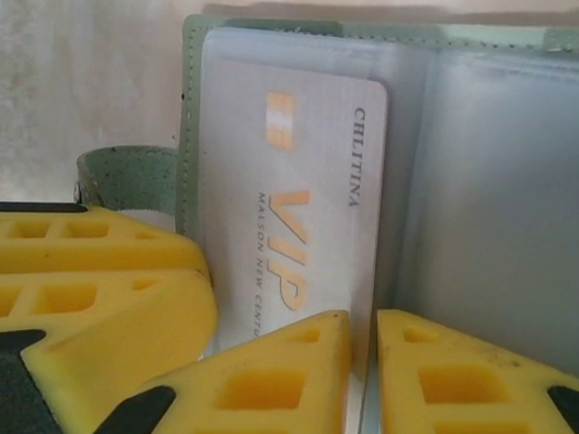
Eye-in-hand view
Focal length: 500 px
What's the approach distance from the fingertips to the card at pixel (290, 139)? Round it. About 2 centimetres
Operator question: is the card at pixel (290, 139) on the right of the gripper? No
